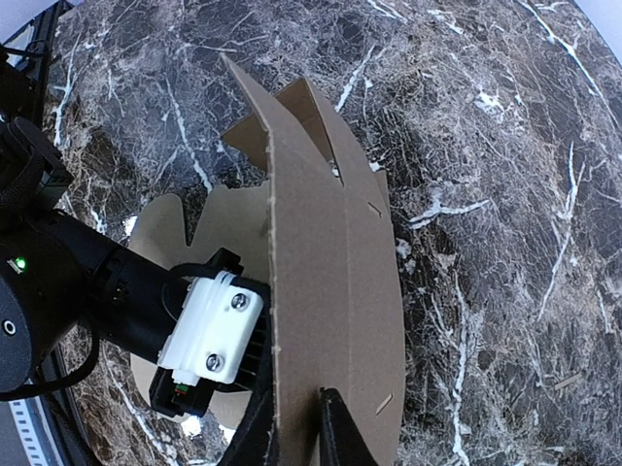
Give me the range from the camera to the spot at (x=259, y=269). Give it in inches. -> 9.8 inches
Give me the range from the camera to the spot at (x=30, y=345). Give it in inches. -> 3.2 inches
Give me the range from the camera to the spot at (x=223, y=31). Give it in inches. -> 11.6 inches
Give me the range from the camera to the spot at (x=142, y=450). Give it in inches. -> 9.1 inches
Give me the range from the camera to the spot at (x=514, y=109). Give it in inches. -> 9.8 inches
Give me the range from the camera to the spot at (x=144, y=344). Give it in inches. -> 6.2 inches
